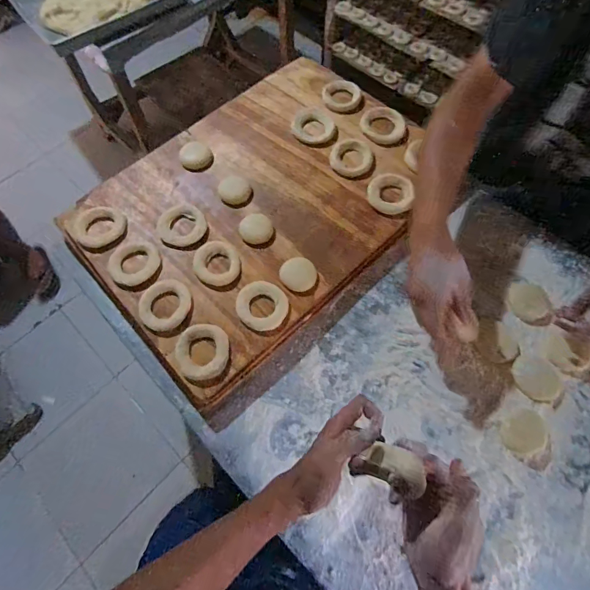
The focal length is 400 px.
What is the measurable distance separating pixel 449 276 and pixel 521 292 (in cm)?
19.3

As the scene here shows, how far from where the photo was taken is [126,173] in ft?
2.251

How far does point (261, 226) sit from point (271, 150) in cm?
16.5

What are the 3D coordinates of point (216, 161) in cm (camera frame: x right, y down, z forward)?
(-14.2, -24.2, 68.9)

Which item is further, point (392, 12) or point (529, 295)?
point (392, 12)

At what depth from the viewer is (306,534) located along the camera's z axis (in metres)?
0.508

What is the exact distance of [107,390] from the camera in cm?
59.9

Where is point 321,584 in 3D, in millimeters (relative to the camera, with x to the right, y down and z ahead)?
(29, 332, 493)

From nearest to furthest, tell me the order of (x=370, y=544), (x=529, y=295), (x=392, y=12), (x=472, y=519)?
1. (x=472, y=519)
2. (x=370, y=544)
3. (x=529, y=295)
4. (x=392, y=12)

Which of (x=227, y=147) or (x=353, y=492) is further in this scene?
(x=227, y=147)

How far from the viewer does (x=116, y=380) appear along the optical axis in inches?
23.65

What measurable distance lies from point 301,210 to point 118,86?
1.126 metres

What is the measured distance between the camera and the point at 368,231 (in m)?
0.636

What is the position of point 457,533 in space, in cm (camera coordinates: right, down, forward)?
(13.5, 19.8, 35.8)

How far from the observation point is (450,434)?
0.559 metres

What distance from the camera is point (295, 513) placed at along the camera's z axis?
40.1cm

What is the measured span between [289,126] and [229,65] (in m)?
1.719

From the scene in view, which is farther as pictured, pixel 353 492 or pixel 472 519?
pixel 353 492

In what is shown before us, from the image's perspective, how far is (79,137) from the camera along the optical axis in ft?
6.310

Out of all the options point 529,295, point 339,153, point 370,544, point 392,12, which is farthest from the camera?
point 392,12

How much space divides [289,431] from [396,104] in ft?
5.626

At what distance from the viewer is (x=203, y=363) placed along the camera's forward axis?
0.548 m

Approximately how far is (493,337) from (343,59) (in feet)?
5.831
